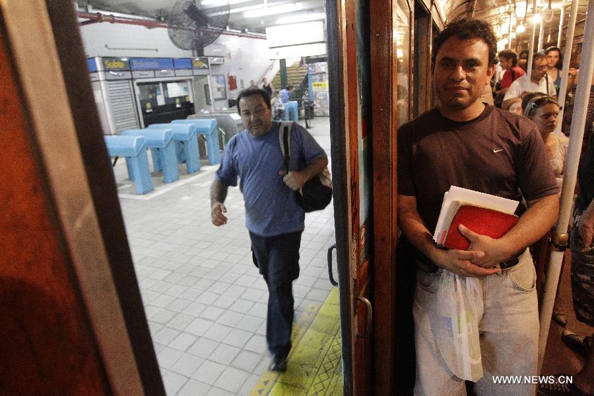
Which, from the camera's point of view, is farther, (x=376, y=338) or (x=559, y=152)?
(x=559, y=152)

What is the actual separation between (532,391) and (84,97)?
7.46 ft

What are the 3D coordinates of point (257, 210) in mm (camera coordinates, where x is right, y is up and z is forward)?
(-283, -88, 2549)

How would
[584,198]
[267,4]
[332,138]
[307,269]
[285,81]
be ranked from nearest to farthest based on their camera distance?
1. [332,138]
2. [584,198]
3. [307,269]
4. [267,4]
5. [285,81]

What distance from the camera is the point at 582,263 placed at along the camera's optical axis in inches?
93.6

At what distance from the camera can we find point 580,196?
8.33 ft

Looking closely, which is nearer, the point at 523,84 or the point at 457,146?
the point at 457,146

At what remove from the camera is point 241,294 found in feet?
12.4

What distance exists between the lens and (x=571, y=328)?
3107mm

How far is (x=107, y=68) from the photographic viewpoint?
1025cm

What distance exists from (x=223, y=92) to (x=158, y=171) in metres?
7.42

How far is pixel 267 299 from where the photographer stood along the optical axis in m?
3.67

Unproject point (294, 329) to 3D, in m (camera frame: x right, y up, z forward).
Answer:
(-0.02, -1.21, 3.27)

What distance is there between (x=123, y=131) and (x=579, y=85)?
27.7ft

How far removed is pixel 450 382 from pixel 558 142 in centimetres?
218

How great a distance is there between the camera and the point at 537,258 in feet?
6.85

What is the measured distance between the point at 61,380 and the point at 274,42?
6992mm

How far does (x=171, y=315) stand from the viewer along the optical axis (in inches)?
138

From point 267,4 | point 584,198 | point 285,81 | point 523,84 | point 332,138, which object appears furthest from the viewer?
point 285,81

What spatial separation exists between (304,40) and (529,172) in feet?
18.7

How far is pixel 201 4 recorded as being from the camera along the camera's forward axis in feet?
17.6

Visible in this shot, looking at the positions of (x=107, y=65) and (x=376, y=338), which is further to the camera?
(x=107, y=65)

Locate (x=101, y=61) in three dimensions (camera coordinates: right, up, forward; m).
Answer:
(-5.52, 3.88, 10.02)
